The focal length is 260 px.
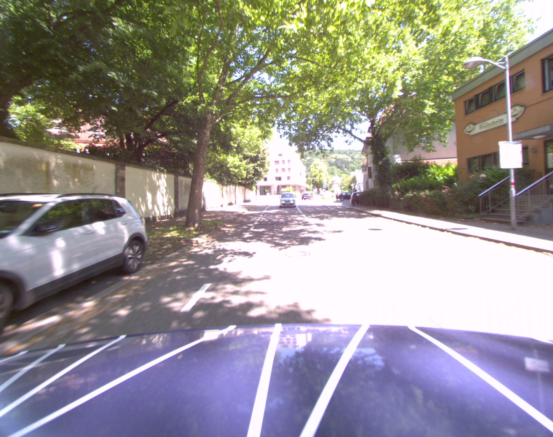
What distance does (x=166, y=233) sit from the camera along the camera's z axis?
10.5 m

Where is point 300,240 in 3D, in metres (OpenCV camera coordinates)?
(0.86, 0.79, 9.52)

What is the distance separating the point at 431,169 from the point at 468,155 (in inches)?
287

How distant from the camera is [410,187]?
1672cm

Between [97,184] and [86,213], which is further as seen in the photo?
[97,184]

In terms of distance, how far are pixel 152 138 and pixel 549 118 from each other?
62.9 feet

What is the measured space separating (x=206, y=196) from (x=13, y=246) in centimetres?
1937

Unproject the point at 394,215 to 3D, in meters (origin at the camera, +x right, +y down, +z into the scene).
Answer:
(7.59, -0.22, 16.59)

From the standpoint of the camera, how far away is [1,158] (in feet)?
20.7

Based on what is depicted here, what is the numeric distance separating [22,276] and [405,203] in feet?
55.2

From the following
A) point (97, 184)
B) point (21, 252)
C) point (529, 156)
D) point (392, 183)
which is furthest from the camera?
point (392, 183)

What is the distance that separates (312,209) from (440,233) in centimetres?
1622

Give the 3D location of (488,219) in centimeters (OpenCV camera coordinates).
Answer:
(913, 0, 1114)

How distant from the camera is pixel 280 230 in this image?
11835mm

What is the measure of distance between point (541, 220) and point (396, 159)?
60.6ft

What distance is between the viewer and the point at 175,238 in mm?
9315

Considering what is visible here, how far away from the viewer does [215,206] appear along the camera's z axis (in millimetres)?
24483

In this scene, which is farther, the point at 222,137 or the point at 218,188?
the point at 218,188

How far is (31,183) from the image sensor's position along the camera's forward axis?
7110 millimetres

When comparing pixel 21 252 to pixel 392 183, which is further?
pixel 392 183

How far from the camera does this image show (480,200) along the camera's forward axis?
1114cm

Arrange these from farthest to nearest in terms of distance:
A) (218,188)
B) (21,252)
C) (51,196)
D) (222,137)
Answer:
1. (218,188)
2. (222,137)
3. (51,196)
4. (21,252)

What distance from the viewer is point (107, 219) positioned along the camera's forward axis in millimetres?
4684
